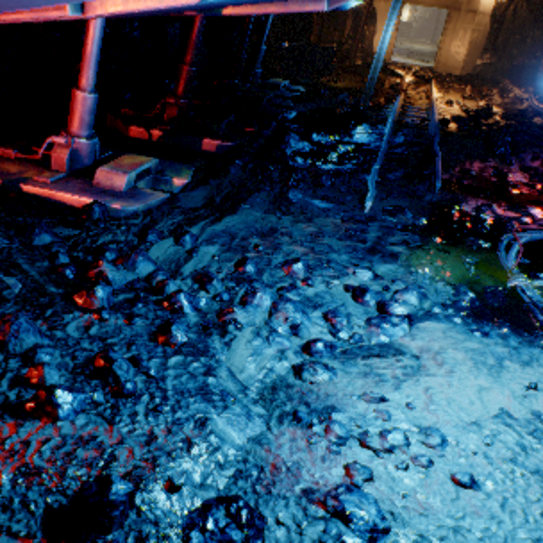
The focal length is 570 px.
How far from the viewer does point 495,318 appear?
481 centimetres

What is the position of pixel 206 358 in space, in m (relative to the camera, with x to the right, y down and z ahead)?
(-0.41, 0.54, 3.45)

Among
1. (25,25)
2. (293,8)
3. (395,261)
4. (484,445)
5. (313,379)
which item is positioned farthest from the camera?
(25,25)

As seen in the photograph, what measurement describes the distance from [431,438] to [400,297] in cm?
183

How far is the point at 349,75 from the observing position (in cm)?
1918

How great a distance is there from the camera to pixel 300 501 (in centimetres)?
258

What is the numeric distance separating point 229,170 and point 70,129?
2.12 m

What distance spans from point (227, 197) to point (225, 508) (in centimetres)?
446

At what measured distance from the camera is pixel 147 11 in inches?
187

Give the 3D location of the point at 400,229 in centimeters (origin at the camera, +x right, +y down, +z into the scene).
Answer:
(141, -44, 652)

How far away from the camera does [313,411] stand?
3.21m

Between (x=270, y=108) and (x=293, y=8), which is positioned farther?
(x=270, y=108)

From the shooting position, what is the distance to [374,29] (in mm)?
24292

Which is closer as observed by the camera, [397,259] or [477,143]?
[397,259]

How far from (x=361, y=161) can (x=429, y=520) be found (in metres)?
6.94

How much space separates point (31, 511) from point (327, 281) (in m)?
3.16

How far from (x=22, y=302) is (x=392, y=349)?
251 cm

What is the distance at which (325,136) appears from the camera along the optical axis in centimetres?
1033

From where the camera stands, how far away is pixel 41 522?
7.02 feet

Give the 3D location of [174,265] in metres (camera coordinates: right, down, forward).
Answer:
(-0.82, -0.04, 4.69)

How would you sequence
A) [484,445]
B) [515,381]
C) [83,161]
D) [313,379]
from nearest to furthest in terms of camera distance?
1. [484,445]
2. [313,379]
3. [515,381]
4. [83,161]

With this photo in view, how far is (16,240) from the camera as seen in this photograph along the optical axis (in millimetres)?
4378

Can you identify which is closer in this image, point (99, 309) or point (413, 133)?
point (99, 309)
